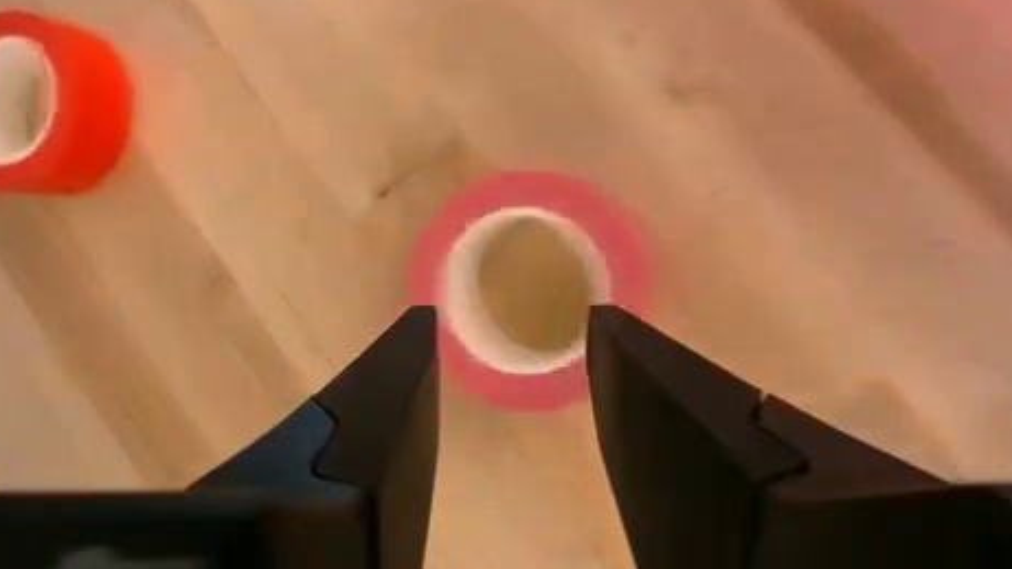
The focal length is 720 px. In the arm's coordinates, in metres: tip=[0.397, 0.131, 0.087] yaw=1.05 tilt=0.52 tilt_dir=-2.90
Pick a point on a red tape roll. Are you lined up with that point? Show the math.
Red tape roll: pixel (519, 291)
Going straight down, the gripper lands at: (621, 296)
Offset right in the image ≈ -0.029 m
Offset up in the image ≈ 0.000 m
Image right, in the arm's axes = (cos(yaw), sin(yaw)) = (cos(1.05), sin(1.05)) = (0.498, 0.867)
Image up, in the arm's axes = (-sin(yaw), cos(yaw)) = (-0.867, 0.498)
Move = offset right × image right + offset up × image up = -0.029 × (0.498, 0.867) + 0.000 × (-0.867, 0.498) = (-0.014, -0.025) m
New position = tip + move = (0.397, 0.131) + (-0.014, -0.025) = (0.383, 0.106) m
Distance to move = √((-0.014)² + (-0.025)²) = 0.029 m
Lined up (within 0.02 m)? 0.029 ≥ 0.02, so no
